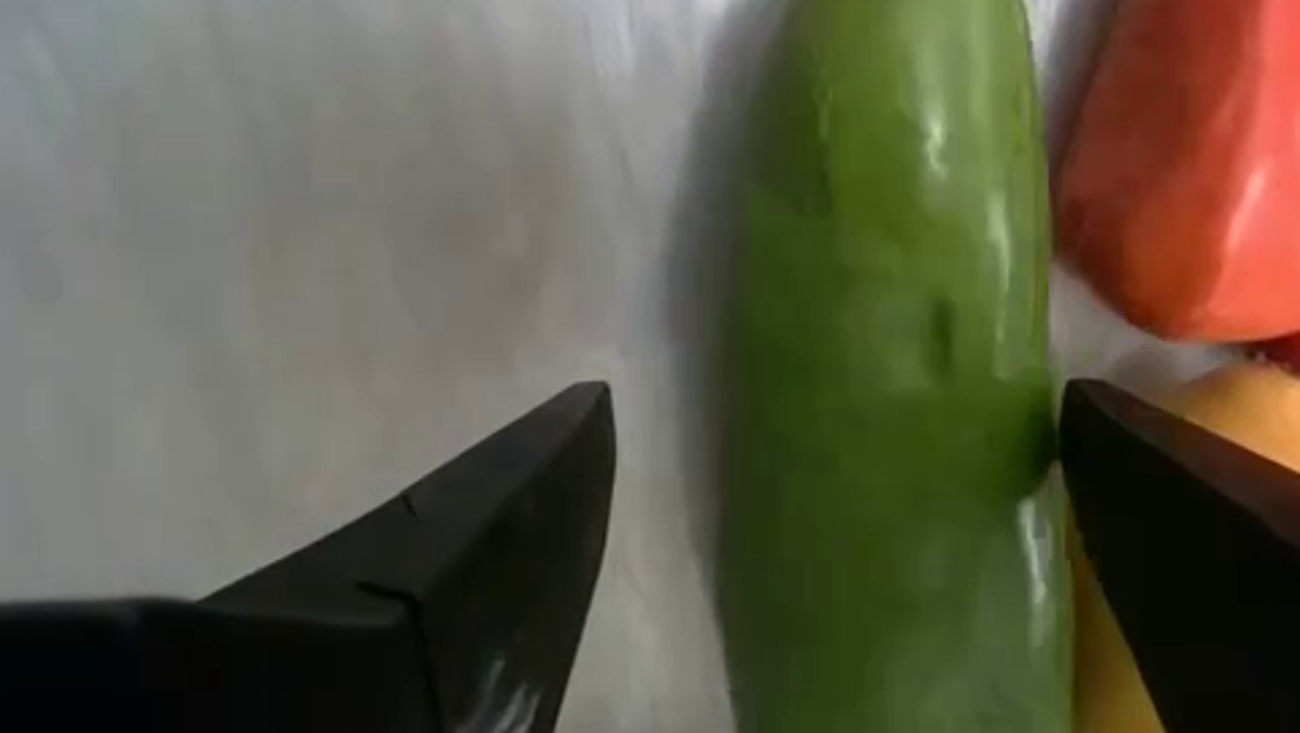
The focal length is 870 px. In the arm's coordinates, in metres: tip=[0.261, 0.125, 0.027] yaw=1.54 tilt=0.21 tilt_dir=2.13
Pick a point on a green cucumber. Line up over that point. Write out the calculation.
Green cucumber: pixel (895, 296)
Where the gripper would land: (842, 420)
Gap right in the picture ≈ 0.005 m
Gap up in the picture ≈ 0.017 m
Picture right, in the arm's axes = (cos(yaw), sin(yaw)) = (cos(1.54), sin(1.54)) = (0.031, 1.000)
Picture up, in the arm's axes = (-sin(yaw), cos(yaw)) = (-1.000, 0.031)
Move = gap right · picture right + gap up · picture up = 0.005 · (0.031, 1.000) + 0.017 · (-1.000, 0.031) = (-0.017, 0.006) m
New position = tip + move = (0.261, 0.125) + (-0.017, 0.006) = (0.244, 0.131) m
Length of the move = √((-0.017)² + 0.006²) = 0.018 m
Lined up before the move (within 0.02 m)? 0.018 < 0.02, so yes
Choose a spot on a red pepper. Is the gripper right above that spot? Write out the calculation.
Red pepper: pixel (1260, 52)
Where the gripper would land: (842, 420)
Gap right in the picture ≈ 0.054 m
Gap up in the picture ≈ 0.045 m
Picture right, in the arm's axes = (cos(yaw), sin(yaw)) = (cos(1.54), sin(1.54)) = (0.031, 1.000)
Picture up, in the arm's axes = (-sin(yaw), cos(yaw)) = (-1.000, 0.031)
Move = gap right · picture right + gap up · picture up = 0.054 · (0.031, 1.000) + 0.045 · (-1.000, 0.031) = (-0.043, 0.055) m
New position = tip + move = (0.261, 0.125) + (-0.043, 0.055) = (0.218, 0.180) m
Length of the move = √((-0.043)² + 0.055²) = 0.070 m
Lined up (within 0.02 m)? 0.070 ≥ 0.02, so no
